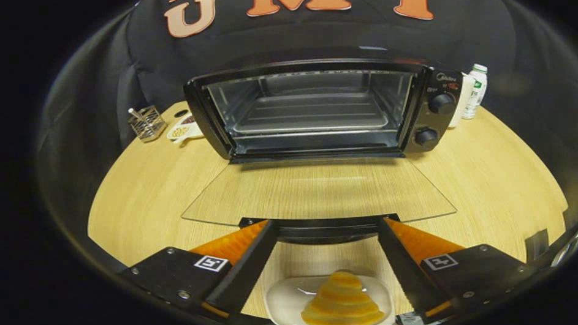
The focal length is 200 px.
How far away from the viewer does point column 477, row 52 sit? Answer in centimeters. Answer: 43.6 cm
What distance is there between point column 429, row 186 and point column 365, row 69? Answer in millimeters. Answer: 220 mm
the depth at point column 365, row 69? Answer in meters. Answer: 0.194 m
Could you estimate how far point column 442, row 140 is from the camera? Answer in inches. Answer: 12.5 in
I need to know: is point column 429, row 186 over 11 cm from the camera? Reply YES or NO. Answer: YES
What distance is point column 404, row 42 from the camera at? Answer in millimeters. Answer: 548 mm
